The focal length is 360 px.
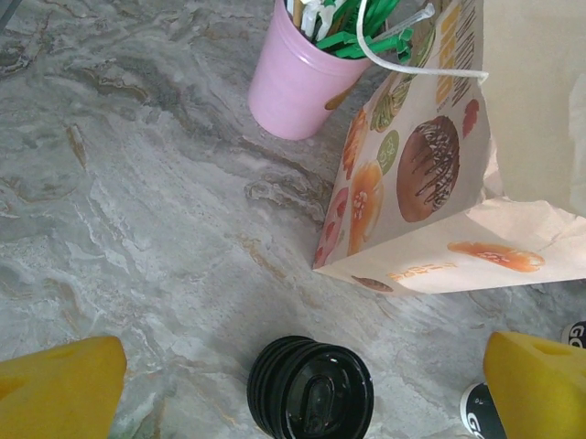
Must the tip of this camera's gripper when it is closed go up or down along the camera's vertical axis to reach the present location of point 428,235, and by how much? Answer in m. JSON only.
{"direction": "up", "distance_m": 0.025}

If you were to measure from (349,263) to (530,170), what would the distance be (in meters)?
0.191

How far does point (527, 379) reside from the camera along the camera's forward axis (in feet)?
0.251

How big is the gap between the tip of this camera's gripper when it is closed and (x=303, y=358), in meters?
0.208

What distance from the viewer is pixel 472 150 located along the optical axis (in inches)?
7.95

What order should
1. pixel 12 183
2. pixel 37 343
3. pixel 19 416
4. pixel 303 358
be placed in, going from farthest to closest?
pixel 12 183 > pixel 37 343 > pixel 303 358 > pixel 19 416

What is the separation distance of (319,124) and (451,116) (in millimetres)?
221

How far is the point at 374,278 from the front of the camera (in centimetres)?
37.1

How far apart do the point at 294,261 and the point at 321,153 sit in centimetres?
14.5

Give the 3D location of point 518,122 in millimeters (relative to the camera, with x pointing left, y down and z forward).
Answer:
(-119, -53, 191)

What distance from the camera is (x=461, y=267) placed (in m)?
0.265

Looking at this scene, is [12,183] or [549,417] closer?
[549,417]

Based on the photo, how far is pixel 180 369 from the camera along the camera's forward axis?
13.94 inches

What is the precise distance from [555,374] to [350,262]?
27.5 centimetres

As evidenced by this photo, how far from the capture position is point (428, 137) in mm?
254

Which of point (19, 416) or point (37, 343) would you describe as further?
point (37, 343)

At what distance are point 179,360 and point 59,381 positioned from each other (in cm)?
31.3

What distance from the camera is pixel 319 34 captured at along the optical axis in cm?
28.7

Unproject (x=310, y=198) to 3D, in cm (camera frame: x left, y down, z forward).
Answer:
(-1.6, -2.7, 44.1)

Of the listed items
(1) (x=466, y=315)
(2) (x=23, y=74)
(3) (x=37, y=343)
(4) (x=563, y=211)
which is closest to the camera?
(4) (x=563, y=211)

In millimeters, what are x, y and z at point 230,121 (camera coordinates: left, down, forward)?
(81, -120, 434)

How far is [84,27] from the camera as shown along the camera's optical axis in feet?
1.340

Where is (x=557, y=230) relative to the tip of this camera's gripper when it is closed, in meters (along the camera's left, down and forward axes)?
(-0.133, -0.029, 0.090)

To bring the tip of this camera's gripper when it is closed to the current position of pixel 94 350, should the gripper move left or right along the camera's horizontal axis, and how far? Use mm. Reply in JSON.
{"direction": "left", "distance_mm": 48}

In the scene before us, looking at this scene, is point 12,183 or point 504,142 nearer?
point 504,142

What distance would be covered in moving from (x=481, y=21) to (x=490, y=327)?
0.395 metres

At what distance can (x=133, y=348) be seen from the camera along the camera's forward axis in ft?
1.135
